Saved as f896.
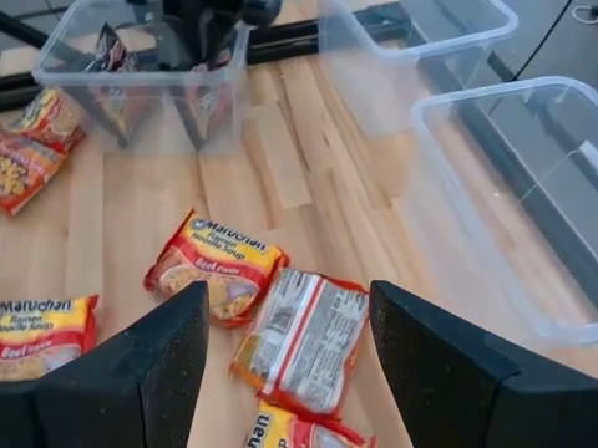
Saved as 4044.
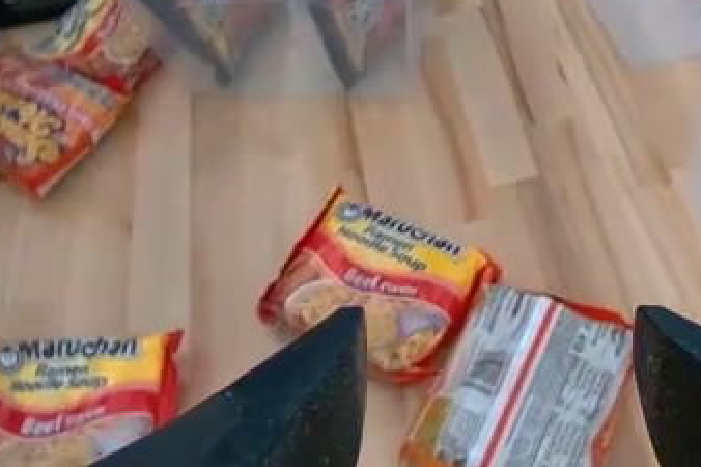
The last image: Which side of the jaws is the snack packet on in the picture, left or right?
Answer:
Left.
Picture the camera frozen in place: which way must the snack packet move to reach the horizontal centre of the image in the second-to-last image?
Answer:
Right.
